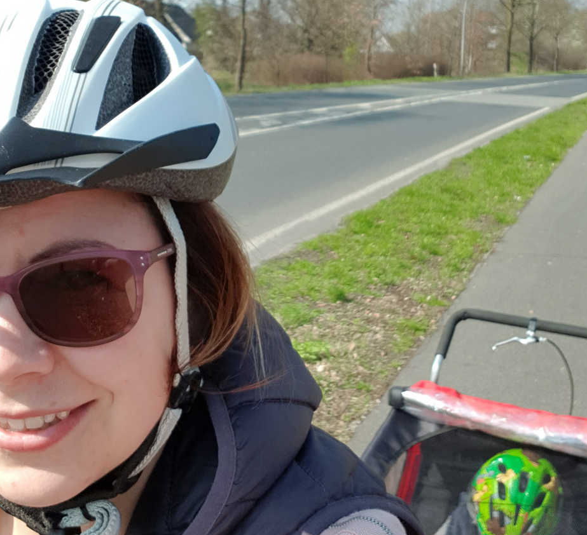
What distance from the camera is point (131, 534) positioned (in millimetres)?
1207

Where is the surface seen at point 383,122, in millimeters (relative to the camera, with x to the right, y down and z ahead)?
(2066, -3302, 17753)

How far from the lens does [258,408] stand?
1.21m

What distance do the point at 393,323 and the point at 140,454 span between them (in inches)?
162

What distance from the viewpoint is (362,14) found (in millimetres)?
47995

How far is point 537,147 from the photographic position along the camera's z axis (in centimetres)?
1417

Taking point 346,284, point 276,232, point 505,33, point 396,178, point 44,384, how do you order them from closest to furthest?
1. point 44,384
2. point 346,284
3. point 276,232
4. point 396,178
5. point 505,33

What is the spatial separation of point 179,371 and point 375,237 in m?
6.17

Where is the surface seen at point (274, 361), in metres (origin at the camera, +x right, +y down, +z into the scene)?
(-0.03, 0.16, 1.32)

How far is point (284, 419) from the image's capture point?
1194 millimetres

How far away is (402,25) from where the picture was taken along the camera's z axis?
54.8 m

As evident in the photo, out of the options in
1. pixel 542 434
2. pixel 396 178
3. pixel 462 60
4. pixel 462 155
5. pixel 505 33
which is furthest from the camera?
pixel 505 33

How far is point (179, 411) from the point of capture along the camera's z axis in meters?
1.27

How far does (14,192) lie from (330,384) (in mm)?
3286

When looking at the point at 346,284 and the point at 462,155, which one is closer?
the point at 346,284

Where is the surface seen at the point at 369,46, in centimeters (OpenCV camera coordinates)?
(453, -1322, 4659)

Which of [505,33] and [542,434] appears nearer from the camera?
[542,434]

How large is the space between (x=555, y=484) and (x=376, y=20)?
1940 inches

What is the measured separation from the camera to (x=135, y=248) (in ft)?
3.85

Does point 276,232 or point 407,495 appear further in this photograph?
point 276,232

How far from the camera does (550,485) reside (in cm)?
236

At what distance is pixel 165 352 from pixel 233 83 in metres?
34.0

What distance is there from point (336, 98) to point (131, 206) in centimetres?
2367
